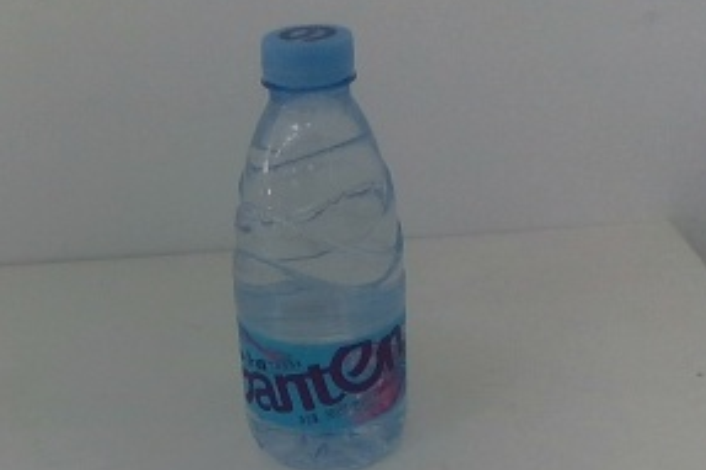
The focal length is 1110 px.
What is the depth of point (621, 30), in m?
0.581
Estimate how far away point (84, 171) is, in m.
0.630
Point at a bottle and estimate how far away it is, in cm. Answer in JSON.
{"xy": [318, 237], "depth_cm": 39.0}
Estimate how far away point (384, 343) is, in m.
0.413
